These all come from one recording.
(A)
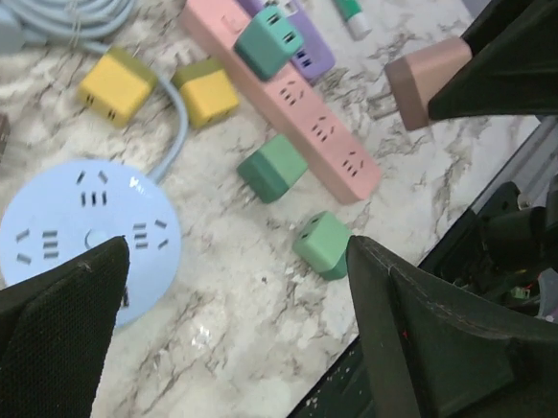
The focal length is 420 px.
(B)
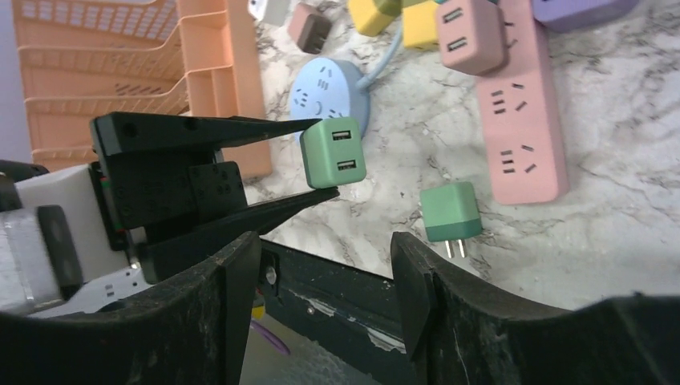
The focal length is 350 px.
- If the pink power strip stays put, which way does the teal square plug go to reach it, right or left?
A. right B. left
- A
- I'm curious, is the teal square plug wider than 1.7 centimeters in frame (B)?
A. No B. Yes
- B
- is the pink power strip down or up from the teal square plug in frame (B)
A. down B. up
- B
